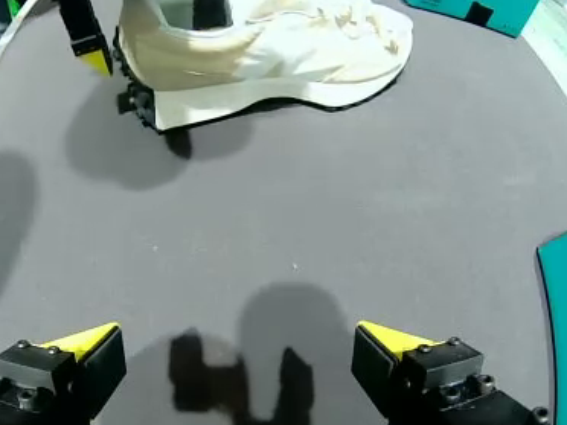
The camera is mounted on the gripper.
depth at the point at column 480, row 293: 9.2 inches.
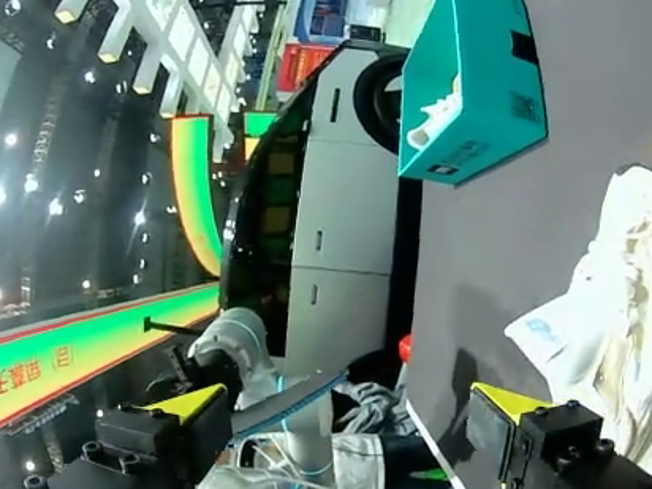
depth at the shoe seen at column 625, row 304: 6.0 inches.
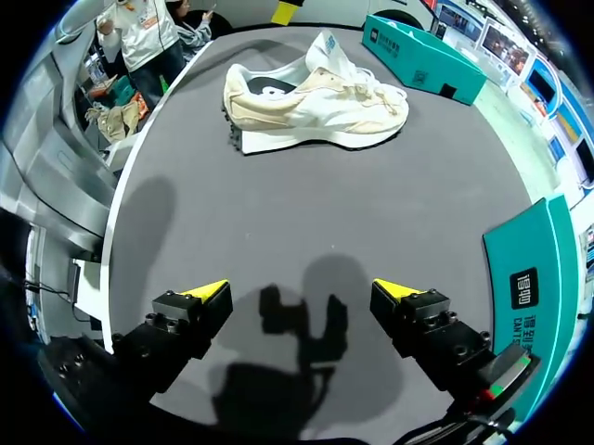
depth at the shoe seen at column 316, row 97: 7.8 inches.
